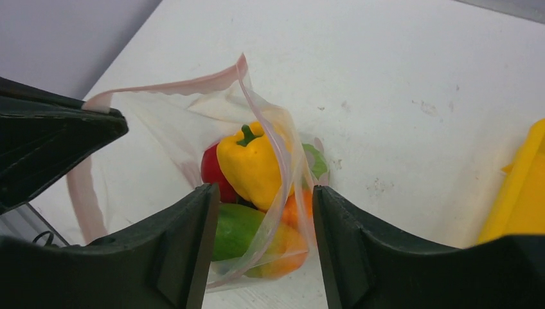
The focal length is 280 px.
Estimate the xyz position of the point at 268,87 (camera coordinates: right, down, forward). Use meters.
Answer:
(-0.004, -0.116, 0.490)

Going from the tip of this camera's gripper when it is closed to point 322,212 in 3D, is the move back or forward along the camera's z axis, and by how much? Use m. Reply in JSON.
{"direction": "back", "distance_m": 0.024}

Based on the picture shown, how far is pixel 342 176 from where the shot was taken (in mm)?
415

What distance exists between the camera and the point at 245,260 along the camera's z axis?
233 mm

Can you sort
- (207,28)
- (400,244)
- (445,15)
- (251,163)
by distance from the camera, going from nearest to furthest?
(400,244)
(251,163)
(445,15)
(207,28)

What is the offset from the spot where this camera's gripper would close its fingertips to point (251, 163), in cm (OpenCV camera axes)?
(-1.4, -1.0, 9.9)

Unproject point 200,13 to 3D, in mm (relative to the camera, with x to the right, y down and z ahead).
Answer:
(-148, -294, 582)

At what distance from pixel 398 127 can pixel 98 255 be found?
0.44m

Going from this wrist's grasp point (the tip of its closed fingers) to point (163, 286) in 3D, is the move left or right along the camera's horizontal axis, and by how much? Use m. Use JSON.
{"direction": "left", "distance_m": 0.026}

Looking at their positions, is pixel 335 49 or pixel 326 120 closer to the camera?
pixel 326 120

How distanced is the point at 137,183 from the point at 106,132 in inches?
13.24

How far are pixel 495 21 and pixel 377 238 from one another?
548mm

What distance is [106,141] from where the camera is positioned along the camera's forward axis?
18.3cm

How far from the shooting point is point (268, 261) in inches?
9.66

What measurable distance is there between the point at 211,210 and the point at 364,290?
82 mm

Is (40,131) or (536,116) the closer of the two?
(40,131)

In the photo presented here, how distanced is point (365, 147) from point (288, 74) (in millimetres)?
184

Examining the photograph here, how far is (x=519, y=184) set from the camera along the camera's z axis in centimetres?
31.0

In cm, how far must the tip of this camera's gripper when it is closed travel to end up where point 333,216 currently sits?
5.2

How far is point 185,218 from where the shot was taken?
9.4 centimetres

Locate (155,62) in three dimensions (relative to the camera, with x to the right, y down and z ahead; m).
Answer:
(-0.234, -0.186, 0.565)

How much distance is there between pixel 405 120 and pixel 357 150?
8.6 centimetres

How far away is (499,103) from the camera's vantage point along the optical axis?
40.1 cm

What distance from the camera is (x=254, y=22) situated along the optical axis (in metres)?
0.54

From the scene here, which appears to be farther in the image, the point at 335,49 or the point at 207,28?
the point at 207,28

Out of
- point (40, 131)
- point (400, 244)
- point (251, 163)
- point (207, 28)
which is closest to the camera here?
point (400, 244)

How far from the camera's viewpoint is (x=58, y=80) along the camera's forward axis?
54.1 cm
